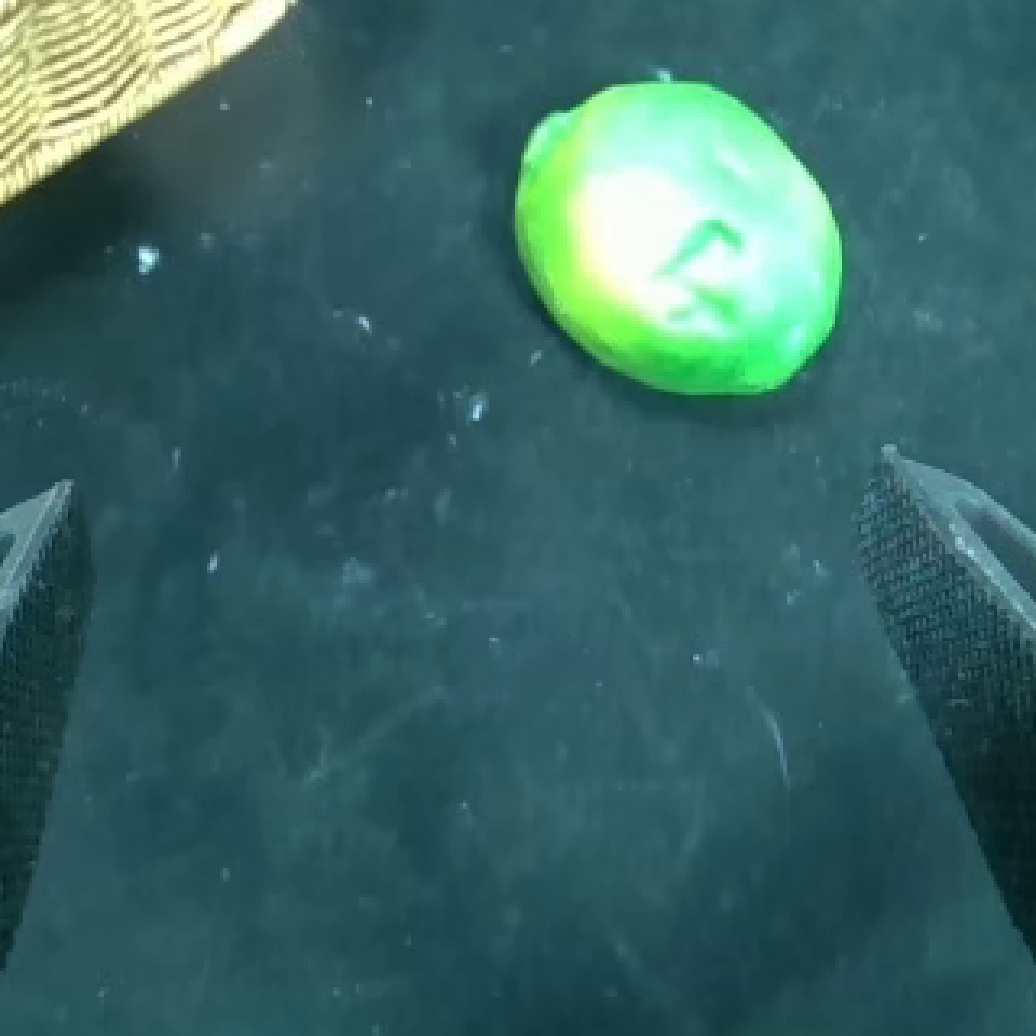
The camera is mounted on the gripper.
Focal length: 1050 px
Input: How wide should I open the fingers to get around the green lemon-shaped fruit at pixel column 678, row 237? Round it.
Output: Around 0.08m
